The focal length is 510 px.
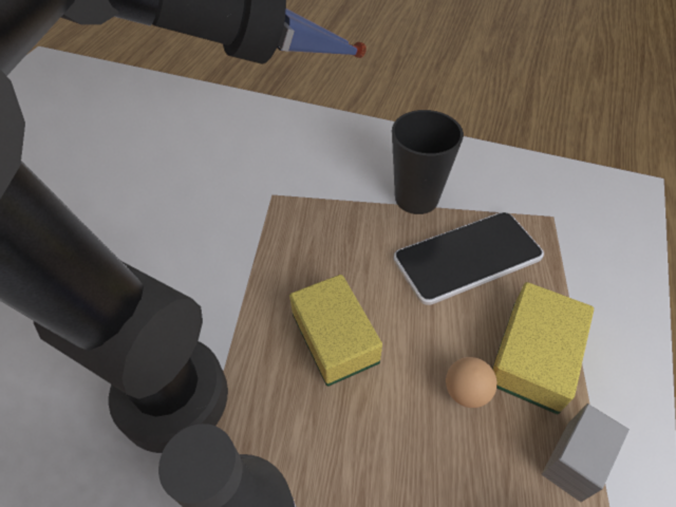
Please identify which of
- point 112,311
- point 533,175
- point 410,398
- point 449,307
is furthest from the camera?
point 533,175

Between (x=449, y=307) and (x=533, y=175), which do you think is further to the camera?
(x=533, y=175)

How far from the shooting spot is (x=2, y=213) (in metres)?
0.21

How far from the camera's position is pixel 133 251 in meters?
0.56

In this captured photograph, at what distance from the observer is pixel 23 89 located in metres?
0.75

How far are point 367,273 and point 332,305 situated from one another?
8.3 centimetres

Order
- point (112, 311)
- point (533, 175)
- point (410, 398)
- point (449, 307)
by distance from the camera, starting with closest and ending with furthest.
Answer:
1. point (112, 311)
2. point (410, 398)
3. point (449, 307)
4. point (533, 175)

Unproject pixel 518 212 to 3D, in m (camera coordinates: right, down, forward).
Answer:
(0.210, -0.047, 0.589)

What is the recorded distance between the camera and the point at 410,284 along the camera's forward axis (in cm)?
52.3

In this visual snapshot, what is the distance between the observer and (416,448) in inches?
16.79

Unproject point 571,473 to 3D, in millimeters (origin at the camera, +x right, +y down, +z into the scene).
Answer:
(175, 165, 379)

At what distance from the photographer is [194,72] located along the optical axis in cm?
187.2

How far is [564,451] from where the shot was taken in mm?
380

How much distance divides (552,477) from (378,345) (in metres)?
0.17

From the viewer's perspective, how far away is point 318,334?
17.74 inches

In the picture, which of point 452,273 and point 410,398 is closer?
point 410,398

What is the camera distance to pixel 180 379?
0.39 m

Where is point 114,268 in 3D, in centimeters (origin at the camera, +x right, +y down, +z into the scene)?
(-12.7, 0.9, 28.8)

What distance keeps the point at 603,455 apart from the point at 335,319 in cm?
23.5

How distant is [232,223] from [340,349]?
22.3cm

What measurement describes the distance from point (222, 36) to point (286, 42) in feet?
0.17

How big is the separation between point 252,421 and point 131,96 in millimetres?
529
